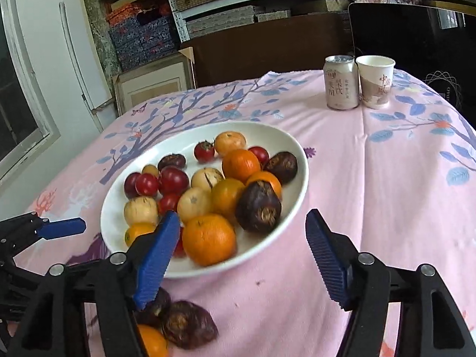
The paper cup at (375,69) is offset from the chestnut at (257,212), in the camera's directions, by 0.20 m right, 0.19 m up and 0.13 m forward.
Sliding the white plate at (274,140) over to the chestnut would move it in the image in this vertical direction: down.
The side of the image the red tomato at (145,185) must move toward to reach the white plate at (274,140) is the right.
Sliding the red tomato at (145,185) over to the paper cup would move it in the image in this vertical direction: up.
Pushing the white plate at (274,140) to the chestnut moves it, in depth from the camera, closer
